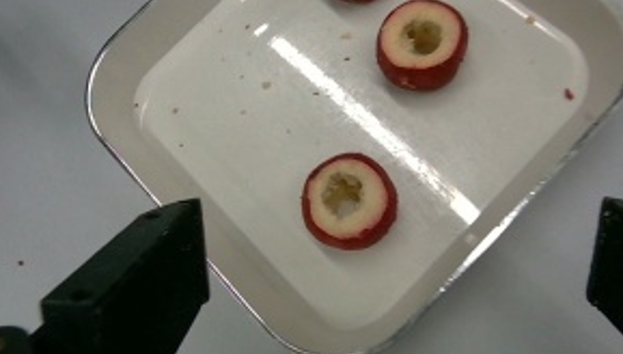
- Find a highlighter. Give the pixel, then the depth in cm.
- I can't see the highlighter here.
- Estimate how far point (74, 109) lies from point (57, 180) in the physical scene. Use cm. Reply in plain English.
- The distance of point (57, 180) from point (74, 109) is about 3.1 centimeters.
